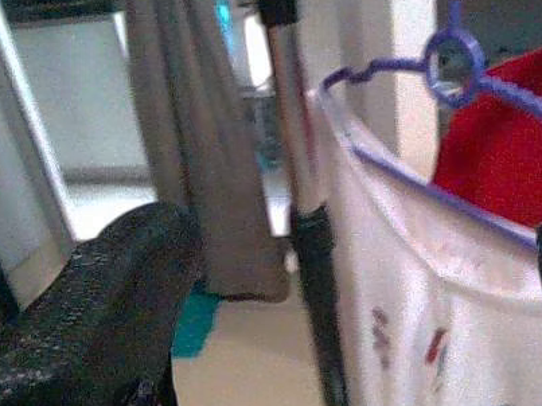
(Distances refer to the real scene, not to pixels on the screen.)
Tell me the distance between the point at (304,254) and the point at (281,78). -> Roughly 120 mm.
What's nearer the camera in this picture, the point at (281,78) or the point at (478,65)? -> The point at (478,65).
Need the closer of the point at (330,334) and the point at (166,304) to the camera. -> The point at (166,304).
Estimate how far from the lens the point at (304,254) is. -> Roughly 369 mm.
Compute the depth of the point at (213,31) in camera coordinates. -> Roughly 1087 mm.
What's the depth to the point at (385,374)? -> Roughly 446 mm.
